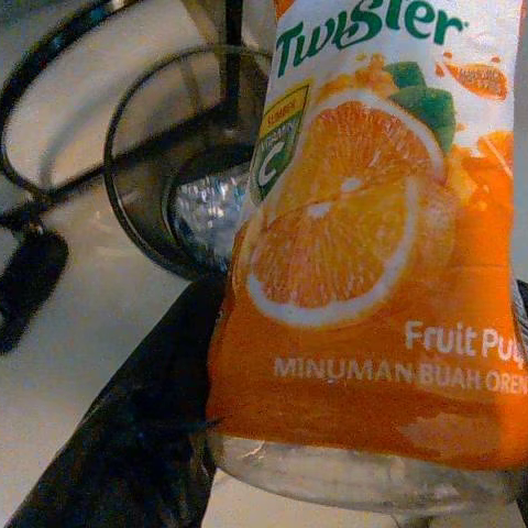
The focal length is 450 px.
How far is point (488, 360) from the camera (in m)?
0.060
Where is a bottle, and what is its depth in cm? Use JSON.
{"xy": [377, 384], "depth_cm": 5.8}
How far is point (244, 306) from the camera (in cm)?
6.6
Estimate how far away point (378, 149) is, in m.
0.068
